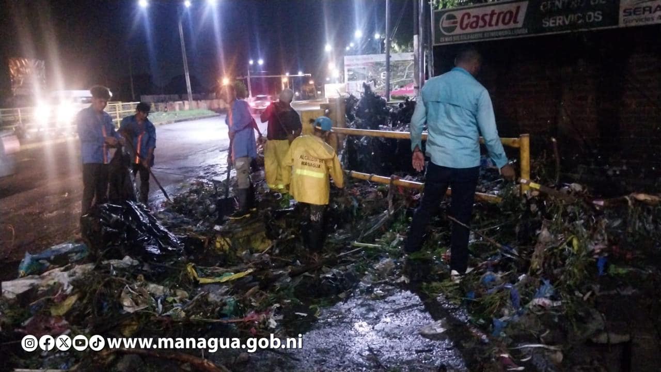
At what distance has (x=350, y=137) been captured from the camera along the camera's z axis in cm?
770

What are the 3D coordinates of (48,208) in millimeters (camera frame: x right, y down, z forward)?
(-4710, 376, 7766)

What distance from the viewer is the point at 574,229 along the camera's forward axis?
3.59m

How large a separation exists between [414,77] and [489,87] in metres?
9.73

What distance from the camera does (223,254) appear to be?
4.99 meters

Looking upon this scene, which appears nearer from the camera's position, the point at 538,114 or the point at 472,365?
the point at 472,365

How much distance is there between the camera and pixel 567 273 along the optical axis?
3.40 m

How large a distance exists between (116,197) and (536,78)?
6.18 meters

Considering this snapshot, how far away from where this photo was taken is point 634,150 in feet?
20.5

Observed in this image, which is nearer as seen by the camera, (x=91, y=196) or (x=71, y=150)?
(x=91, y=196)

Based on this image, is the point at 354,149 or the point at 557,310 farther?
the point at 354,149

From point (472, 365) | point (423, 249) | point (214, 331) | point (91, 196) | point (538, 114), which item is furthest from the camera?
point (538, 114)

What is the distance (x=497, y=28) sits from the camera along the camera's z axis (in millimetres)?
7047

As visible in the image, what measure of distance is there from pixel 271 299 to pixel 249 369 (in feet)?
2.77

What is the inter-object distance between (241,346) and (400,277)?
1.59 meters

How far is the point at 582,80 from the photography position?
6.54 m

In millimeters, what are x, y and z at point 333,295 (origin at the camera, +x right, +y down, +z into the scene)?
(28, 917, 3879)

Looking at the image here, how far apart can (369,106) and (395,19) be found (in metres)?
20.4

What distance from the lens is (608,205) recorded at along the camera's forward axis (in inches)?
143

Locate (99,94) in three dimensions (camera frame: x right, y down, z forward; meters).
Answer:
(-2.87, -1.14, 5.76)

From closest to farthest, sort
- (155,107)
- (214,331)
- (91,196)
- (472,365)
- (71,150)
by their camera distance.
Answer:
(472,365), (214,331), (91,196), (71,150), (155,107)

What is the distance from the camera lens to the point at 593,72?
642 cm

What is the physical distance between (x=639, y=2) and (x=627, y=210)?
3.57 metres
